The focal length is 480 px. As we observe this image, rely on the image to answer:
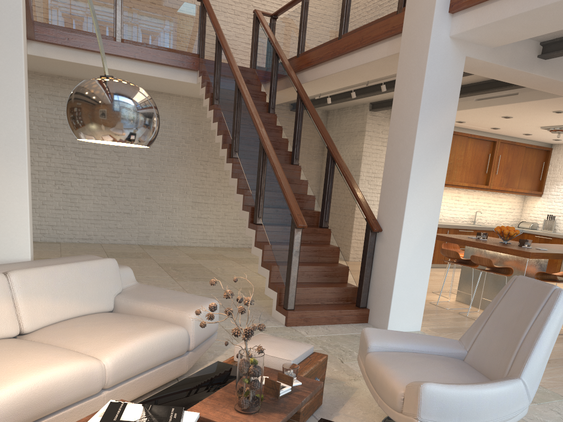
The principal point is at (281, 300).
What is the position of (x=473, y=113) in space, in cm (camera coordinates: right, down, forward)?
(315, -306, 785)

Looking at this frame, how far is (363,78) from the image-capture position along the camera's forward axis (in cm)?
638

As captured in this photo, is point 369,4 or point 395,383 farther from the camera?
point 369,4

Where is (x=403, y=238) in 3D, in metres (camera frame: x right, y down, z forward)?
(1.22, -0.62, 4.79)

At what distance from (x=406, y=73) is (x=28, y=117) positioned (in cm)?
339

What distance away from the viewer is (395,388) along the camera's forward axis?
2.57 m

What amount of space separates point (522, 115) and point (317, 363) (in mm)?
6816

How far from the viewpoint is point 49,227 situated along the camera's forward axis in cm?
870

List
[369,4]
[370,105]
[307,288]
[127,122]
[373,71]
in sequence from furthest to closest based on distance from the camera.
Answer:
[370,105]
[373,71]
[369,4]
[307,288]
[127,122]

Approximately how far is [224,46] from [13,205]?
4414 mm

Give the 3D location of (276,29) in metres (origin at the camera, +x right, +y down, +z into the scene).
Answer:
(-0.09, -4.47, 7.93)

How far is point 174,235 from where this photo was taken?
31.7ft

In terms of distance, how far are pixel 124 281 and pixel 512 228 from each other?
491cm

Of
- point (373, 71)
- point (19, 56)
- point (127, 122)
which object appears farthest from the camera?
point (373, 71)

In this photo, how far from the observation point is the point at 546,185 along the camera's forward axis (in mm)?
10806

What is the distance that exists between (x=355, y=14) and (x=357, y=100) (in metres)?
3.15

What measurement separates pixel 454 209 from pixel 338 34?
548cm

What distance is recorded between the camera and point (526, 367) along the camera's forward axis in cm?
255

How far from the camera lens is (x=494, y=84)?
6535 mm

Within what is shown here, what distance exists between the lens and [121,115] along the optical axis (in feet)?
5.22

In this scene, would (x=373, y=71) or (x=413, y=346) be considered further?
(x=373, y=71)

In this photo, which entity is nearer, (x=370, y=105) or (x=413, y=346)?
(x=413, y=346)

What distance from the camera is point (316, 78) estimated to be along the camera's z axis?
263 inches
